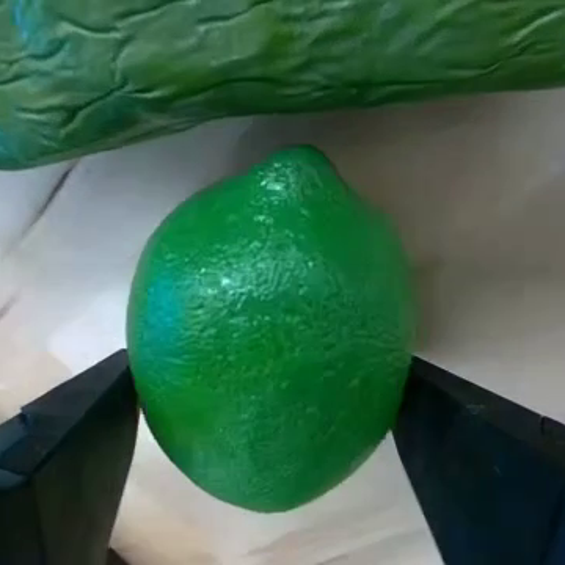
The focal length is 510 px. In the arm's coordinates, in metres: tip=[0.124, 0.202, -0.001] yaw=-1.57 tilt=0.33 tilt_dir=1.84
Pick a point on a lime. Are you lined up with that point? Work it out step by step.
Lime: pixel (269, 320)
Spot straight below the gripper: (273, 375)
Offset right in the image ≈ 0.004 m
Offset up in the image ≈ 0.027 m
Image right, in the arm's axes = (cos(yaw), sin(yaw)) = (cos(-1.57), sin(-1.57)) = (0.001, -1.000)
Image up, in the arm's axes = (-sin(yaw), cos(yaw)) = (1.000, 0.001)
Move = offset right × image right + offset up × image up = 0.004 × (0.001, -1.000) + 0.027 × (1.000, 0.001) = (0.027, -0.004) m
New position = tip + move = (0.124, 0.202) + (0.027, -0.004) = (0.151, 0.198) m
Length of the move = √(0.027² + (-0.004)²) = 0.027 m
Lined up (within 0.02 m)? 0.027 ≥ 0.02, so no
